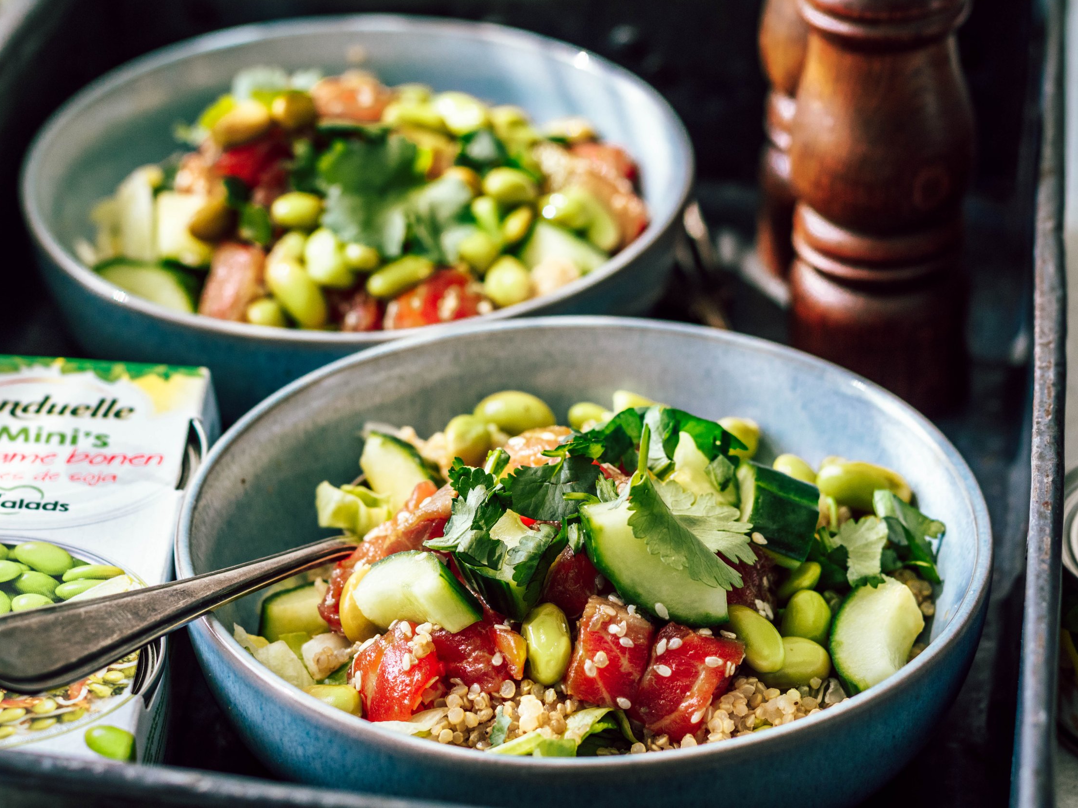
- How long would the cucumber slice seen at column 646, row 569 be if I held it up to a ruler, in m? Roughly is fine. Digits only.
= 0.03
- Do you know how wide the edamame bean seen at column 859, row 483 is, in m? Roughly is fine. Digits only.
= 0.01
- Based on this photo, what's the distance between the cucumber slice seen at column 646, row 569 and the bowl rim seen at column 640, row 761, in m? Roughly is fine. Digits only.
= 0.04
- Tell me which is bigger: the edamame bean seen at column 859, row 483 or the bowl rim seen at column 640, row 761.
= bowl rim
